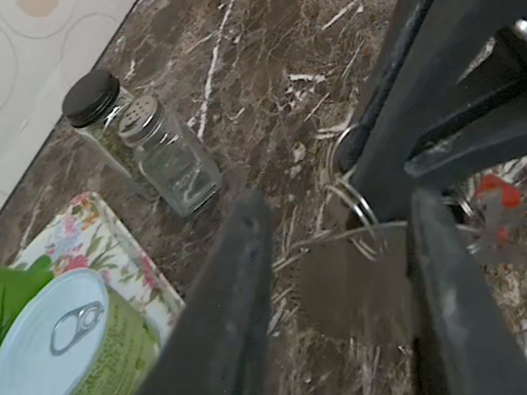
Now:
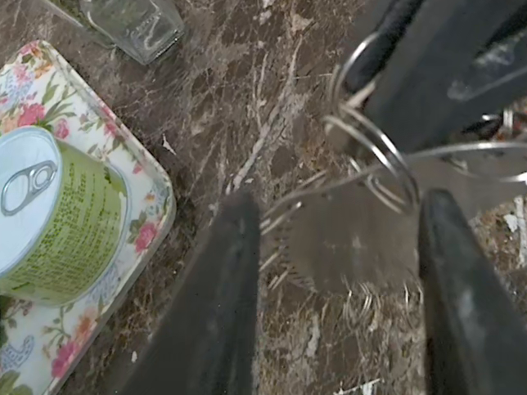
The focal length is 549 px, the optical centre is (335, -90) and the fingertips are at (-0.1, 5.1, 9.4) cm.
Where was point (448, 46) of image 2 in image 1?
[399, 128]
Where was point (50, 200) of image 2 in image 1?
[95, 341]
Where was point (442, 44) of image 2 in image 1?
[396, 127]
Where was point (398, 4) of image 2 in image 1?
[372, 105]
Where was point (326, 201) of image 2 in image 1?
[326, 251]
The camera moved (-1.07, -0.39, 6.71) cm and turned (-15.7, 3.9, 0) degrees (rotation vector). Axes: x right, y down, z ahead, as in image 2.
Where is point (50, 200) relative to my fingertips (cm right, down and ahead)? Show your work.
Match in image 1: (95, 341)
Lens distortion: small, but non-square pixels can throw off triangulation
Depth by eye: about 28.4 cm
Right of the camera: about -14.7 cm
Down from the camera: about 14.0 cm
From the fingertips = (right, down, depth) - fingertips = (-14.7, 14.0, 28.4) - (-0.1, 5.1, 9.4) = (-14.6, 8.9, 19.0) cm
Between the fingers? no
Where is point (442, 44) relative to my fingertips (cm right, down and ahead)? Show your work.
Match in image 1: (396, 127)
Lens distortion: small
Without the rotation = (396, 127) rotated by (15.7, -3.9, 0) degrees = (355, -34)
Parallax in x = 355 - 442 = -87 px
Pixels from centre = 355 - 335 = 20 px
Depth = (focal length * move right - pixels from centre * move ahead) / parallax = (549 * (-1.07) - 20 * 6.71) / (-87) = (-587.43 - 134.2) / (-87) = -721.63 / (-87) = 8.3 cm
Right of the camera = (x - centre x) * depth / focal length = (442 - 335) * 8.3 / 549 = 1.6 cm
Down from the camera = (y - centre y) * depth / focal length = (44 - (-90)) * 8.3 / 549 = 2.0 cm
From the fingertips = (right, down, depth) - fingertips = (1.6, 2.0, 8.3) - (-0.1, 5.1, 9.4) = (1.7, -3.1, -1.1) cm
Between the fingers? no
